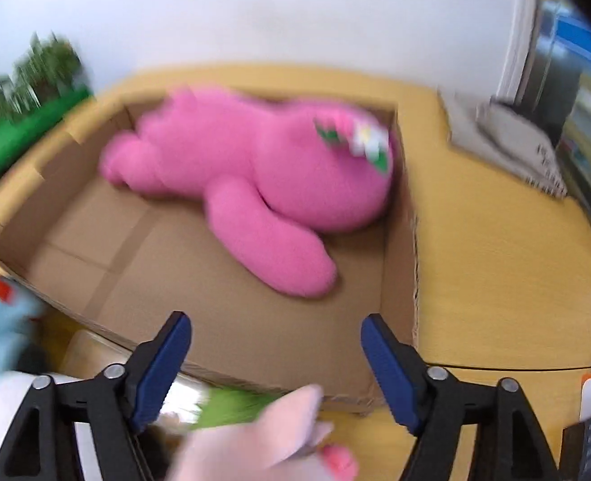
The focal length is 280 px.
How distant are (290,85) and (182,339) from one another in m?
0.642

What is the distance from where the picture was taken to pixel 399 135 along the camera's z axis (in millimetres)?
287

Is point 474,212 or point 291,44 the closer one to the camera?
point 474,212

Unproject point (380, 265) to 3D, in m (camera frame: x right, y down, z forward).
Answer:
(0.085, 0.025, 0.268)

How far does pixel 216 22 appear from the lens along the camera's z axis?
0.633 metres

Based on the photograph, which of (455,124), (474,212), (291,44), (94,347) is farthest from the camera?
(291,44)

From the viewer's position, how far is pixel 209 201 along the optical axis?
25.9 cm

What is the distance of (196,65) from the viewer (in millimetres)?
762

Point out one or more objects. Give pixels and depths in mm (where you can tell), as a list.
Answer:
- white plush (4,406)
- open cardboard box (399,267): 212 mm
- grey cloth bag (506,140)
- big pink plush bear (273,172): 234 mm

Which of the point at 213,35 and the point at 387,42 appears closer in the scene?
the point at 387,42

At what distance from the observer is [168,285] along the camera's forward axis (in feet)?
0.819

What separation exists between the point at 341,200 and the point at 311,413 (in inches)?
6.33

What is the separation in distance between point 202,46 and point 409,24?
2.104 feet

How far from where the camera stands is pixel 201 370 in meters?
0.141

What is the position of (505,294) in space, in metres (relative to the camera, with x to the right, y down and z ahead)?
(0.246, 0.062, 0.249)

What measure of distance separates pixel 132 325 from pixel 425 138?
529 millimetres

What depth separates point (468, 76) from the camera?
58.8 cm

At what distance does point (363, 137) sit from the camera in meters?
0.194
